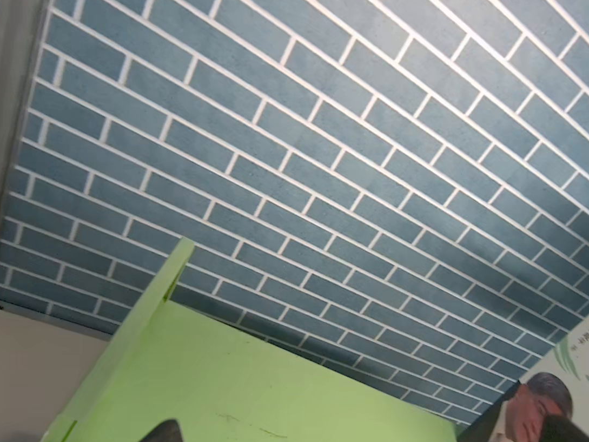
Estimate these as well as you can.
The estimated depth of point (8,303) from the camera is 67.2 centimetres.
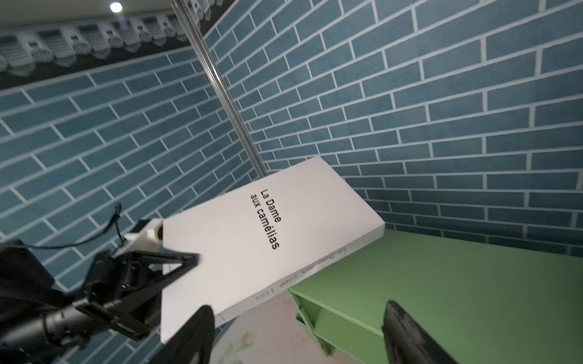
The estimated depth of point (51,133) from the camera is 52.0 centimetres.
